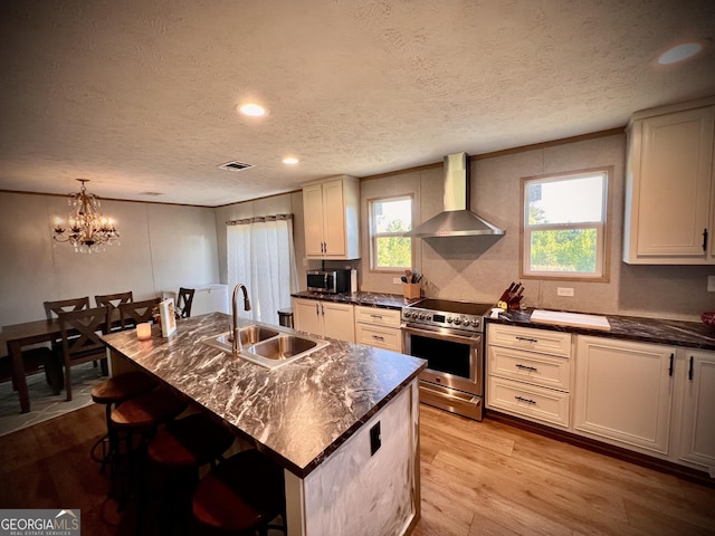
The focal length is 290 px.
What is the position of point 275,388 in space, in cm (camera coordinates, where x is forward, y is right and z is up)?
(134, -38, -55)

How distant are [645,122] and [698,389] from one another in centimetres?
178

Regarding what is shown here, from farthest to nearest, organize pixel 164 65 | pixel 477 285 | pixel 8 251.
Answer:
pixel 8 251
pixel 477 285
pixel 164 65

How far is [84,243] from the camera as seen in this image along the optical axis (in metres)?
3.64

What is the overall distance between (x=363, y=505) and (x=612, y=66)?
7.85ft

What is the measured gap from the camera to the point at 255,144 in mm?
2463

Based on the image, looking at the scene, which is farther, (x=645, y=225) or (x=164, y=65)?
(x=645, y=225)

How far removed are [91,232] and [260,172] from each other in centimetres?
225

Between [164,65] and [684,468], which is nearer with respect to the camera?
[164,65]

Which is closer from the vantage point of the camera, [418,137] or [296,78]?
[296,78]

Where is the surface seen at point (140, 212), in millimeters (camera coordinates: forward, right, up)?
(5043, -3773, 960)

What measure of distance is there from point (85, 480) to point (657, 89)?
446 cm

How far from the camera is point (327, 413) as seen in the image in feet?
3.67

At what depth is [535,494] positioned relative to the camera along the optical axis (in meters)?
1.82

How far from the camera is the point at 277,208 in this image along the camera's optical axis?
4859mm

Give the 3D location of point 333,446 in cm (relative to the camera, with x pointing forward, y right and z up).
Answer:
(95, -8, -58)

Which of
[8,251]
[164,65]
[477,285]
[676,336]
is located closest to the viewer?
[164,65]

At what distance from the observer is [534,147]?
2682mm

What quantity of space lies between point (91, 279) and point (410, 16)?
18.6 ft

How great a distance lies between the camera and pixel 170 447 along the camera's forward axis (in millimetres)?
1422

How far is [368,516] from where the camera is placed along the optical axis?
123 cm

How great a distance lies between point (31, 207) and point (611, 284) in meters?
6.91

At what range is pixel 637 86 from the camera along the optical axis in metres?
1.68
